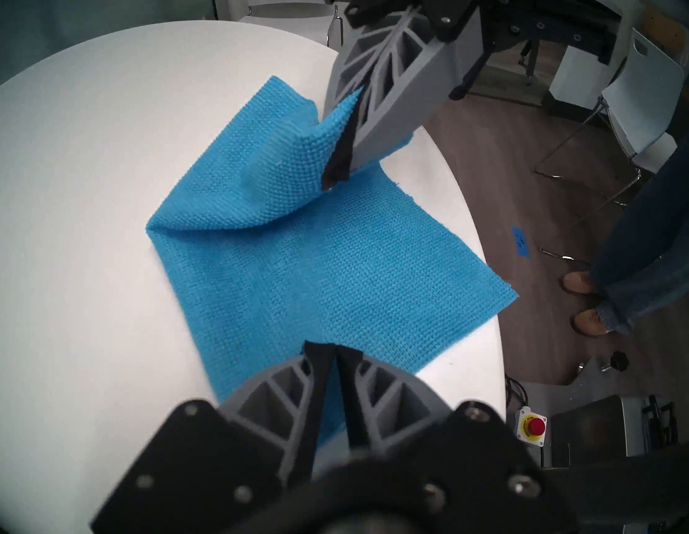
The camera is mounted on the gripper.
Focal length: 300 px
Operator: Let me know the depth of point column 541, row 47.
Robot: Its depth is about 256.9 centimetres.
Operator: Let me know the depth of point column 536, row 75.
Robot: Its depth is about 210.5 centimetres.
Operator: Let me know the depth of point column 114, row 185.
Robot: Its depth is about 18.5 centimetres.
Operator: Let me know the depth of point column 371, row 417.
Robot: Its depth is about 7.5 centimetres.
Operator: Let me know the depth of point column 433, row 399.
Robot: Its depth is about 8.0 centimetres.
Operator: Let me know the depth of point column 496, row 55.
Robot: Its depth is about 224.3 centimetres.
